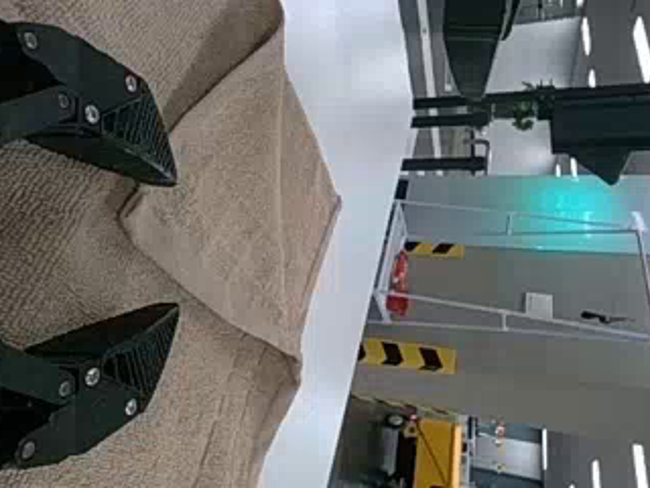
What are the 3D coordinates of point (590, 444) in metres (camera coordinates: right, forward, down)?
(4.648, 7.585, 3.510)

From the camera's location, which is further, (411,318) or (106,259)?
(411,318)

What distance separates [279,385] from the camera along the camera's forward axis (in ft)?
1.075

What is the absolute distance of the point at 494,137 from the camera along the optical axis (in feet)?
30.673

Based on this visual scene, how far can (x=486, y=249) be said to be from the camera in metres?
2.366

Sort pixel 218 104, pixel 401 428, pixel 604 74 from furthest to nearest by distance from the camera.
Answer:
pixel 604 74, pixel 401 428, pixel 218 104

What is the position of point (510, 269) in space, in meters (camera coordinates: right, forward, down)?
(0.959, 2.251, 0.131)

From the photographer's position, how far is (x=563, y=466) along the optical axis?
9440 mm

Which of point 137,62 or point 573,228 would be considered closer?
point 137,62

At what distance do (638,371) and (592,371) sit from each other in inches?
6.87

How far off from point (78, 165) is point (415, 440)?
4.631 meters

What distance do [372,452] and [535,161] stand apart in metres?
6.881

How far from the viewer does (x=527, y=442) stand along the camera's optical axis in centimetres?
1246.2

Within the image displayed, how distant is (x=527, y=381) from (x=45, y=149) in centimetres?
219.2

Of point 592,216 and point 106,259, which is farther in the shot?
point 592,216

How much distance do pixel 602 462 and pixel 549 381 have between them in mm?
6670

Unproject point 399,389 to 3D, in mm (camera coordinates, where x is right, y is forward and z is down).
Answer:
(424, 2512, 830)

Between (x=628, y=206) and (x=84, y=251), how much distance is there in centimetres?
270.2

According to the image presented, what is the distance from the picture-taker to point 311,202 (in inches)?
15.39

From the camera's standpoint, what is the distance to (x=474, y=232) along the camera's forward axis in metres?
2.409

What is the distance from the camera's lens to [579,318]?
2.003 m

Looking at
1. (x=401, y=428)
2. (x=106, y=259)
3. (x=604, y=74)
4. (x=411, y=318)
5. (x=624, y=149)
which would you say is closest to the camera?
(x=106, y=259)

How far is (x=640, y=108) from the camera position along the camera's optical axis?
171.0 centimetres
